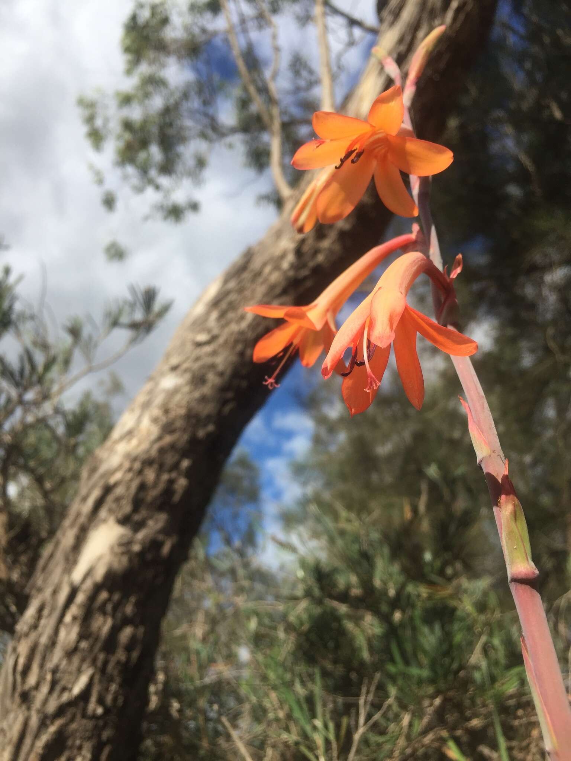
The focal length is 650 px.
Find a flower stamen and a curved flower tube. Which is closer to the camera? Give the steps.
Flower stamen: pixel (368, 358), depth ≈ 16.9 cm
Curved flower tube: pixel (318, 314), depth ≈ 19.7 cm
Depths: 16.9 < 19.7
Closer: flower stamen
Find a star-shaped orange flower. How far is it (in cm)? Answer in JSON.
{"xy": [368, 158], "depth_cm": 19.1}
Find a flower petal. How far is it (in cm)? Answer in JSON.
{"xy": [409, 360], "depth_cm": 16.4}
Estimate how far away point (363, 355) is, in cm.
16.9
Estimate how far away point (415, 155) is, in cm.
17.3
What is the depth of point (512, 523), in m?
0.131
